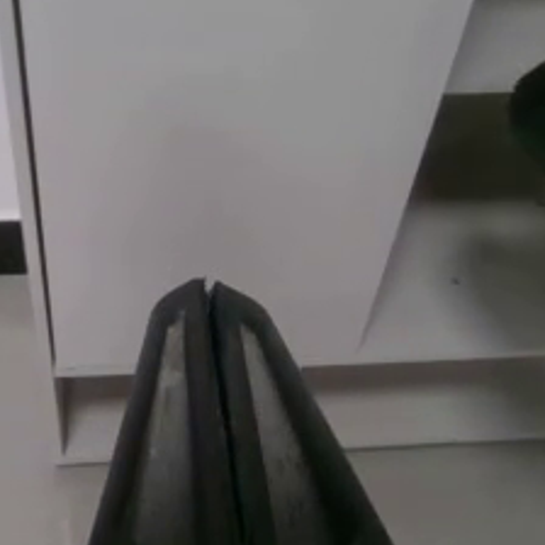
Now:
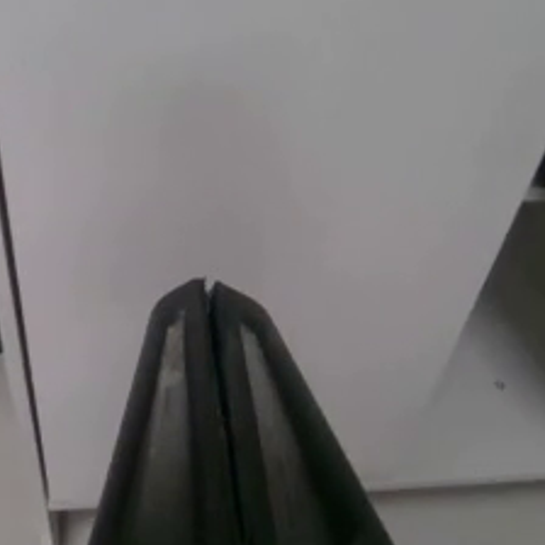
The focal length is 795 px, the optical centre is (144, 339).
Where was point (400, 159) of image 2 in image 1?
[345, 34]
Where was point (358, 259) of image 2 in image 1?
[316, 127]
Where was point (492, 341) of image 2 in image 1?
[442, 242]
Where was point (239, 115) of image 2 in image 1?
out of view
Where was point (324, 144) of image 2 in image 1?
[285, 20]
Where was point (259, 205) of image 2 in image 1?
[234, 75]
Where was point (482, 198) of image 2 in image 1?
[414, 71]
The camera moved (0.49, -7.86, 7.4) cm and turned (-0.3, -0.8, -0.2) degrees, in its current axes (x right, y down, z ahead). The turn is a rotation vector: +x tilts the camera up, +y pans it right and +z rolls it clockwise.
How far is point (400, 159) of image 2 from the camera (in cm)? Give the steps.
In image 1: (345, 34)
Lens distortion: small
Without the rotation = (345, 34) rotated by (0.3, 0.8, 0.2) degrees = (358, 29)
Shift in y = 29 − 159 = -130 px
Pixels from centre = 29 − 339 = -310 px
Depth = (focal length × move down − pixels from centre × move ahead) / shift = (795 × (-7.86) − (-310) × 7.4) / (-130) = (-6248.7 − (-2294)) / (-130) = -3954.7 / (-130) = 30.4 cm
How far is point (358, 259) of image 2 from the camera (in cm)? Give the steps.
In image 1: (316, 127)
Lens distortion: small
Without the rotation = (316, 127) rotated by (0.3, 0.8, 0.2) degrees = (329, 122)
Shift in y = 122 − 259 = -137 px
Pixels from centre = 122 − 339 = -217 px
Depth = (focal length × move down − pixels from centre × move ahead) / shift = (795 × (-7.86) − (-217) × 7.4) / (-137) = (-6248.7 − (-1605.8)) / (-137) = -4642.9 / (-137) = 33.9 cm
